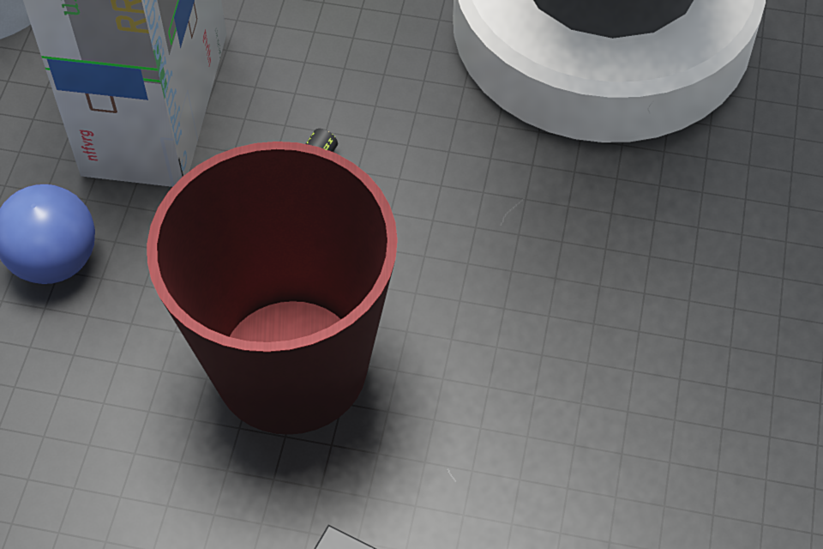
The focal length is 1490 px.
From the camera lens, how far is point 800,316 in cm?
53.1

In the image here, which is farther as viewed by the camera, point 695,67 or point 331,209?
point 695,67

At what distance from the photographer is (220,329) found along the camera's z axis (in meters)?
0.515

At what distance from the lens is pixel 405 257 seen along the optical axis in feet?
1.787

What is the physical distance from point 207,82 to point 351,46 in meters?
0.061

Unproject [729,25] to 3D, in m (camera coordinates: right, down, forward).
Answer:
(0.119, -0.093, 0.557)

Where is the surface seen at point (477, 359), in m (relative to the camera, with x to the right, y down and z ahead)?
(0.023, 0.030, 0.522)

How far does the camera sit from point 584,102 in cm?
54.9

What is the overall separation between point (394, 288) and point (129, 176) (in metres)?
0.110

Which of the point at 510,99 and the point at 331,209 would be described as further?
the point at 510,99

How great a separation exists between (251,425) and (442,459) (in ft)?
0.217

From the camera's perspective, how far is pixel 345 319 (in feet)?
1.443

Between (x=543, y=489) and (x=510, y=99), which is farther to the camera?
(x=510, y=99)

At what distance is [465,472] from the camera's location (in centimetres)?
50.0

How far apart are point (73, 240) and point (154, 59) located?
7.1cm

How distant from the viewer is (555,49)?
0.551 metres

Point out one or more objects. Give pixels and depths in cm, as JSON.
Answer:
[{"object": "cup", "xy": [277, 278], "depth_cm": 52.0}]

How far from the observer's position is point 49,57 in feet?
1.657
